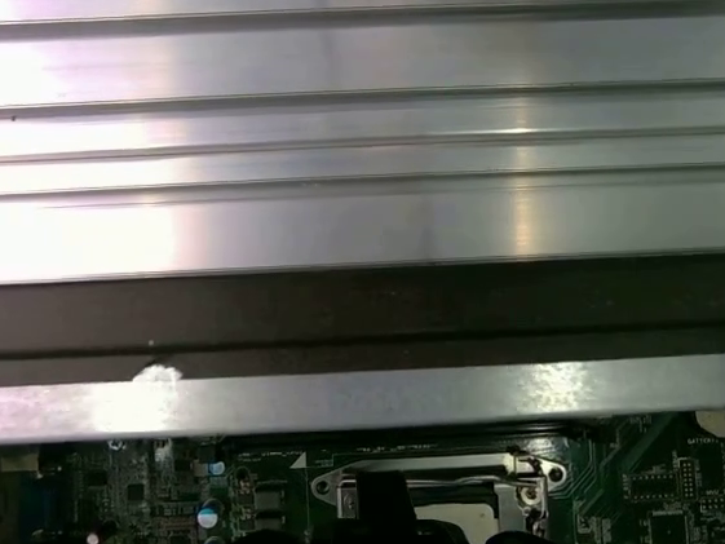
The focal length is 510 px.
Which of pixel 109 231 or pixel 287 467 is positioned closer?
pixel 287 467

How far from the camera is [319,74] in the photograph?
0.234 meters

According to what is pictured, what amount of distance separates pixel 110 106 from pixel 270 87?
0.072 meters

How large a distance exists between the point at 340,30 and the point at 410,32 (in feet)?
0.104

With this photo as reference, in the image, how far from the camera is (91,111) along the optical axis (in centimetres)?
22.9

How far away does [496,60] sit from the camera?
23.7 cm

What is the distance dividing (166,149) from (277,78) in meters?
0.059

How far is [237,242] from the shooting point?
0.226m

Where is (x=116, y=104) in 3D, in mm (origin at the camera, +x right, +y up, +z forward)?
(-110, 75, 228)

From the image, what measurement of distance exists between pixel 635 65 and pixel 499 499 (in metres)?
0.199

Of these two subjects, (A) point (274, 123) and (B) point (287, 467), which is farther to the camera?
(A) point (274, 123)

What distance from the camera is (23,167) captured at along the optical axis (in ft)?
0.733

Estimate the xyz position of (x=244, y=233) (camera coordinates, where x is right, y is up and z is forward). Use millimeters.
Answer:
(-52, 17, 227)

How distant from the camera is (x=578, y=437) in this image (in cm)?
20.6

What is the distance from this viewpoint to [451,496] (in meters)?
0.196

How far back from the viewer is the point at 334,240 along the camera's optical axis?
8.98 inches

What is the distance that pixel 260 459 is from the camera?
20.1 centimetres

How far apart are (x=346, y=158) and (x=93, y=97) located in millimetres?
117

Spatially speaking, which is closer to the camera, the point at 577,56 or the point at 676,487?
the point at 676,487

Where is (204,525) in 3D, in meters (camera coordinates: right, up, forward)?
(-0.061, -0.098, 0.191)

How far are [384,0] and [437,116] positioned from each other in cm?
5.8
